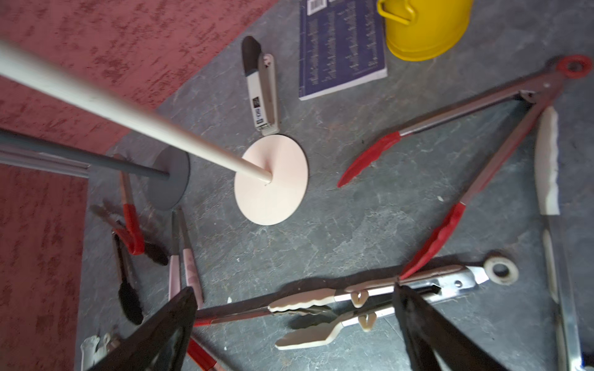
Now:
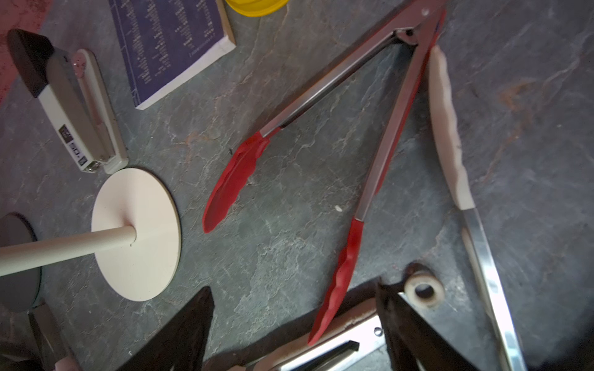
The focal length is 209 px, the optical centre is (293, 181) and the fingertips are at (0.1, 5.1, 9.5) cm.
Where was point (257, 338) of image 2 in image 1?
[347, 274]
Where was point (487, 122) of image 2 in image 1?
[580, 166]
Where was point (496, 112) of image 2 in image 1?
[589, 161]
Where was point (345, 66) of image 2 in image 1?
[474, 105]
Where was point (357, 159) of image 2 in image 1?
[465, 169]
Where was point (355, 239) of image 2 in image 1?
[458, 214]
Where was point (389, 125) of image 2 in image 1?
[500, 150]
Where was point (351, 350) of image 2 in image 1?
[433, 293]
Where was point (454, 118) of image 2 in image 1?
[556, 152]
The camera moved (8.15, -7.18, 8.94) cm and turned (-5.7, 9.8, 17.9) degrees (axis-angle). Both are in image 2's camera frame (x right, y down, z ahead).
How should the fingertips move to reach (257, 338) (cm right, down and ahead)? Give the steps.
Match in image 1: (347, 274)
Lens distortion: small
Corrected for the turn = (347, 274) rotated by (5.7, -9.8, -17.9) degrees = (330, 233)
Shift in y = 233 - 338 = -105 px
Pixels from centre = 233 - 181 = 52 px
Depth = (focal length * move down - pixels from centre * move ahead) / shift = (209 * (-7.18) - 52 * 8.94) / (-105) = (-1500.62 - 464.88) / (-105) = -1965.5 / (-105) = 18.7 cm
Right of the camera: about -3.2 cm
Down from the camera: about 13.2 cm
Offset = (right, down, depth) - fingertips = (-3.2, 13.2, 18.7) - (0.1, 5.1, 9.5) = (-3.3, 8.1, 9.2) cm
Between the fingers? no
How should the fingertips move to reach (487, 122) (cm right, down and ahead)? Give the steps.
Match in image 1: (580, 166)
Lens distortion: small
Corrected for the turn = (580, 166) rotated by (5.7, -9.8, -17.9) degrees = (485, 80)
Shift in y = 80 - 122 = -42 px
Pixels from centre = 80 - 181 = -101 px
Depth = (focal length * move down - pixels from centre * move ahead) / shift = (209 * (-7.18) - (-101) * 8.94) / (-42) = (-1500.62 - (-902.94)) / (-42) = -597.68 / (-42) = 14.2 cm
Right of the camera: about 13.3 cm
Down from the camera: about -3.8 cm
Offset = (right, down, depth) - fingertips = (13.3, -3.8, 14.2) - (0.1, 5.1, 9.5) = (13.2, -8.9, 4.7) cm
Between the fingers? no
